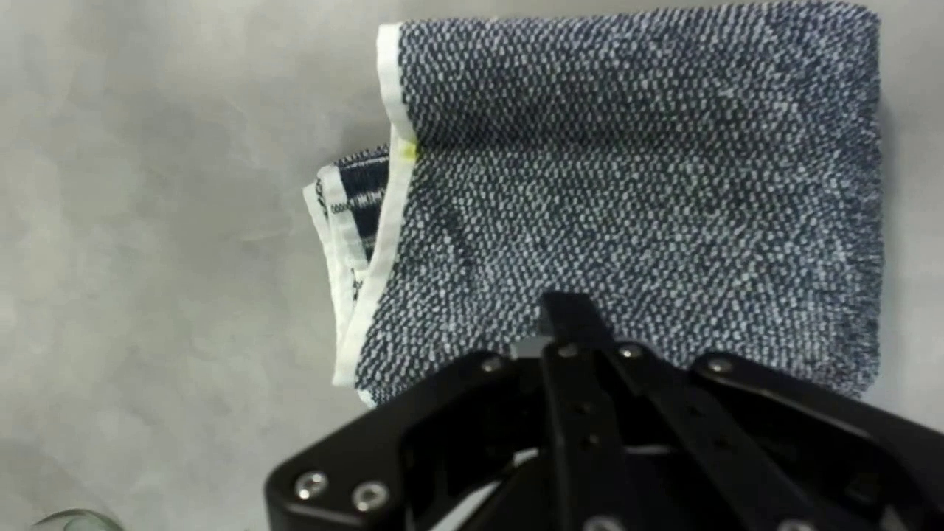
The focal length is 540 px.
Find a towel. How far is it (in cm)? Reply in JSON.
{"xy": [630, 157], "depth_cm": 19.5}
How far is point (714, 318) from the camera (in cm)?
18.9
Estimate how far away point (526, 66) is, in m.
0.19
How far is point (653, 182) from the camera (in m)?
0.20
